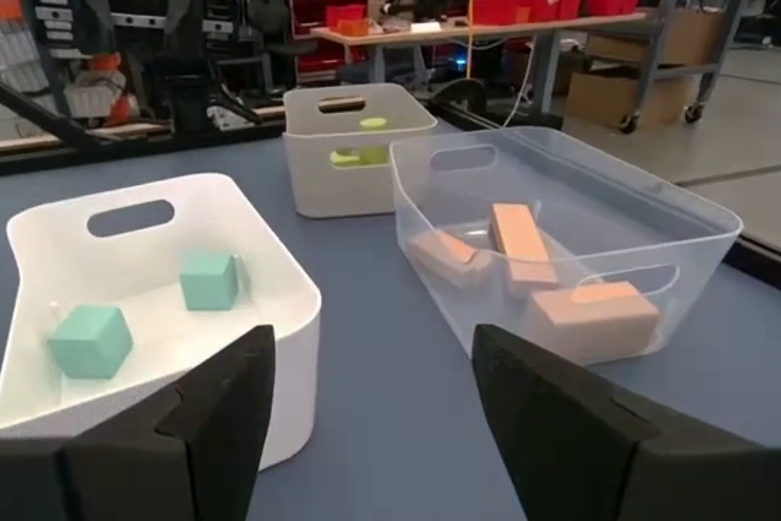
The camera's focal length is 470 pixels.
The forward distance from the fingertips along the gripper's pointing direction to the pale mint block at (91, 337) is 5 in.
The off-center distance of the pale mint block at (91, 337) from the gripper centerline is 6 in left.
